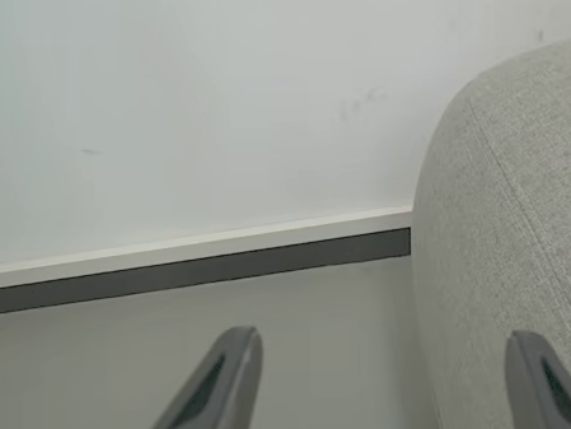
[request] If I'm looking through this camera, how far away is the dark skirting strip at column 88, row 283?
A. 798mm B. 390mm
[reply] A
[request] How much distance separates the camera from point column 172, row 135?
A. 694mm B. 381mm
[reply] A
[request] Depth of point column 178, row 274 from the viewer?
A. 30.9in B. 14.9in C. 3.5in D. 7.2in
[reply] A
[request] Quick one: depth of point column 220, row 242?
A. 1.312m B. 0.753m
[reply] B
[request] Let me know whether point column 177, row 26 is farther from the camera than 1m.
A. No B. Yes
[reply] A
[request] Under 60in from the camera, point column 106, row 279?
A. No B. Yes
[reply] B
